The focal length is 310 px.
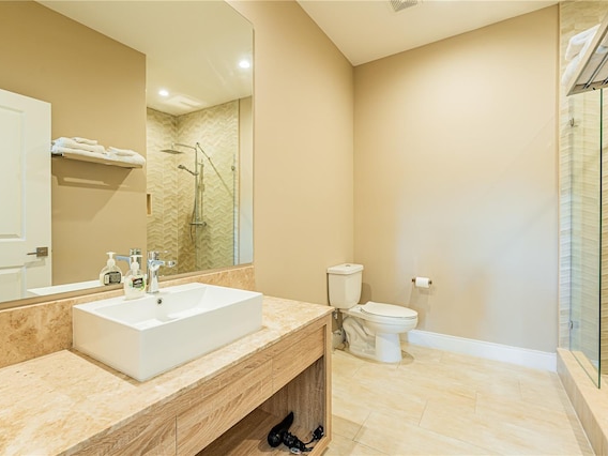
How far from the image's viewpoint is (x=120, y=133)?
3.96ft

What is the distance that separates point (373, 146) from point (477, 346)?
1.99m

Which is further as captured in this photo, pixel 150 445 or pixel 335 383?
pixel 335 383

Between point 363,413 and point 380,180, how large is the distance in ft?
6.49

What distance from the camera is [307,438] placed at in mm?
1429

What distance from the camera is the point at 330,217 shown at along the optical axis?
105 inches

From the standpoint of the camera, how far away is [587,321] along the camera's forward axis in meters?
2.04

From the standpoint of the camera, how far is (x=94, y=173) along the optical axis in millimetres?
1123

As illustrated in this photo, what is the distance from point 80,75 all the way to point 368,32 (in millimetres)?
2244

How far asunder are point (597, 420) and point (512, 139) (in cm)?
189

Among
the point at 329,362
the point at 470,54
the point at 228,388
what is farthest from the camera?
the point at 470,54

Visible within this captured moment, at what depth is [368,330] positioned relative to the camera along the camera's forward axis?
2569 millimetres

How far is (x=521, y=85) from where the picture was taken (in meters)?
2.39

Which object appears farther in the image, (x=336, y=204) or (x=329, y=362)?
(x=336, y=204)

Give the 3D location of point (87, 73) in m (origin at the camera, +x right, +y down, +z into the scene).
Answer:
(-0.78, -0.56, 1.10)

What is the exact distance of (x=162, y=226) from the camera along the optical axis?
4.53 feet

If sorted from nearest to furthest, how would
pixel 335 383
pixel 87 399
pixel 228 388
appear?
1. pixel 87 399
2. pixel 228 388
3. pixel 335 383

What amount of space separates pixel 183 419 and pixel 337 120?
2.55 m

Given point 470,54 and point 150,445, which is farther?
point 470,54

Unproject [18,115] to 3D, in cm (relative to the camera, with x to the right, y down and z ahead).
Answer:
(-88, -35, 93)

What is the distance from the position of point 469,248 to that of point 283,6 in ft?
7.59

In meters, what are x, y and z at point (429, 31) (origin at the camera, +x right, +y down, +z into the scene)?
(1.03, -1.61, 2.53)

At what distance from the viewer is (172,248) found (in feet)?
4.65
